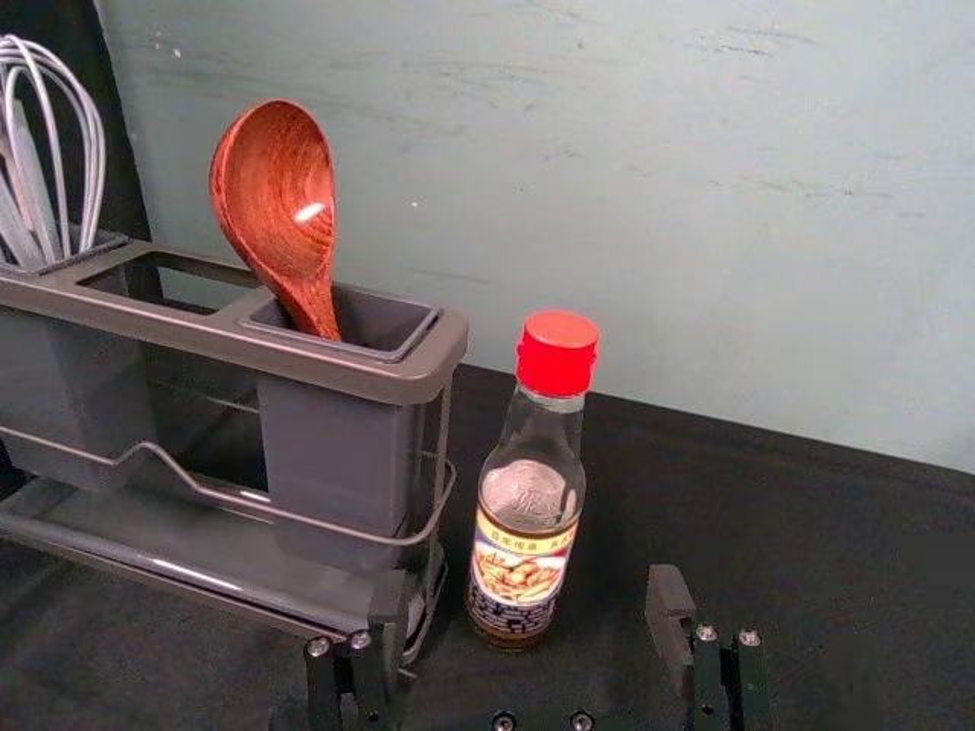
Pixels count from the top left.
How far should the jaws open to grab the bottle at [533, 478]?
For the bottle at [533, 478], the width is 4.4 cm.
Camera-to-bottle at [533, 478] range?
Looking through the camera, the bottle at [533, 478] is about 24.3 cm away.
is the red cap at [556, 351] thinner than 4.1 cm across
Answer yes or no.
Yes
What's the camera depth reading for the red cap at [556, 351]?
The camera depth at the red cap at [556, 351] is 21.5 cm.
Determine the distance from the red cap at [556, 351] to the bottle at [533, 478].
Measured point to point, the red cap at [556, 351] and the bottle at [533, 478] are 5.9 cm apart.
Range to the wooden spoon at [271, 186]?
The camera sees the wooden spoon at [271, 186] at a depth of 23.0 cm.
